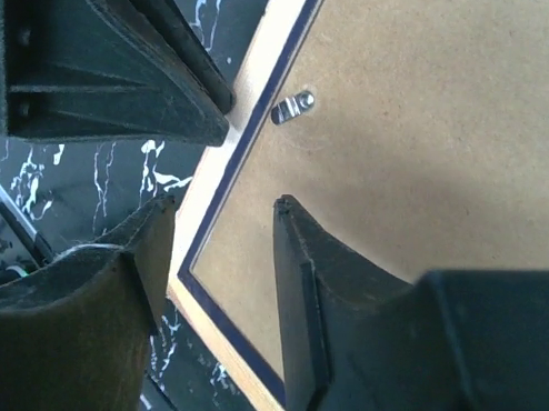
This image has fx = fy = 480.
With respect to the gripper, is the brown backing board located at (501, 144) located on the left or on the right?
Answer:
right
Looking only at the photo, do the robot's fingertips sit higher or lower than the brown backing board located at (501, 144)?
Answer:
lower
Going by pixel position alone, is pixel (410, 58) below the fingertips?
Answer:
no
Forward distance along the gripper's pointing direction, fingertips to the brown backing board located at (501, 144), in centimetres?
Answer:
approx. 1.1 centimetres
